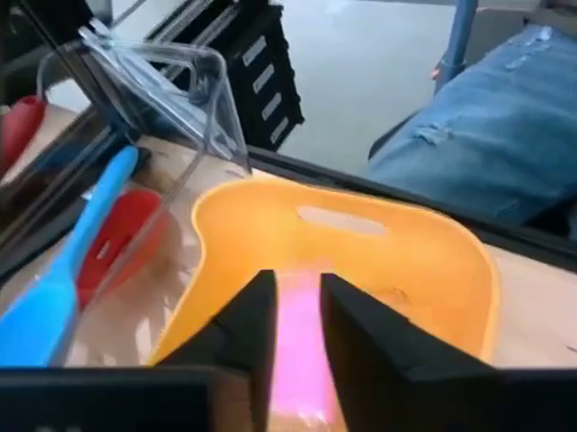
Can you tell how far the spot at <565, 61> is from the camera? (in centimeters) 47.9 cm, roughly.
What is the depth value of the spot at <542, 47>? (in centimeters) 50.2 cm or so.
how far away is the spot at <209, 341> from the camera in this shot
(in centimeters) Close to 6.5 cm.
Work out how far the spot at <567, 253> is from the camera's viewpoint. (in centimeters) Somewhere near 25.9 cm.
What's the distance between the spot at <311, 309> and the spot at <565, 61>? (in centimeters) I'd say 45.5 cm.
Please compare the spot at <335, 315> and the spot at <311, 309> and say which is nearer to the camera. I'd say the spot at <335, 315>.
Depth of the spot at <570, 66> from the viewer? (in centimeters) Close to 47.5 cm.
